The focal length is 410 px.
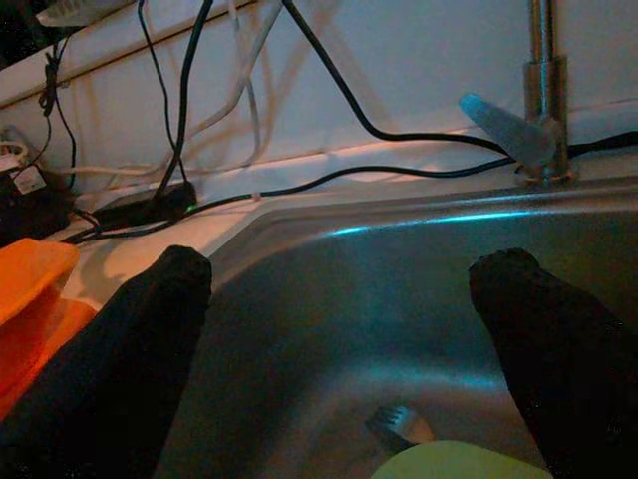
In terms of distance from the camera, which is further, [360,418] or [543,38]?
[360,418]

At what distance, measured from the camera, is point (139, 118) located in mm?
508

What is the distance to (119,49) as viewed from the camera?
1.503 ft

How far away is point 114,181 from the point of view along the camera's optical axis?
0.591 m

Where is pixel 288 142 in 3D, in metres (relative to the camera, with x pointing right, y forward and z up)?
(-0.034, 0.448, 0.107)

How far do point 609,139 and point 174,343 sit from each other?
0.366 m

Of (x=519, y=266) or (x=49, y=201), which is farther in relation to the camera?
(x=49, y=201)

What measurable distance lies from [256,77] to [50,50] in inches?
11.44

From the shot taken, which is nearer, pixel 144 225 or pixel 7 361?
pixel 7 361

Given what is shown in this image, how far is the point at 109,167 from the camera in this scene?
0.582 metres

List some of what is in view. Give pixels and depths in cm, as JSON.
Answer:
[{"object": "fork", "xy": [403, 430], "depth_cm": 34.1}]

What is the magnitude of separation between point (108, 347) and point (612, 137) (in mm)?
380

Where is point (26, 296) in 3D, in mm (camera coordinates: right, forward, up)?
(-155, 210, -31)

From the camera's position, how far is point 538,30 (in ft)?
0.871

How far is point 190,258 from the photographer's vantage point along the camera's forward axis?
0.092 metres

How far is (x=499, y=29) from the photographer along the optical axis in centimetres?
30.0

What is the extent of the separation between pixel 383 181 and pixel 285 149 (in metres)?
0.123

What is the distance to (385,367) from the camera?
371 mm
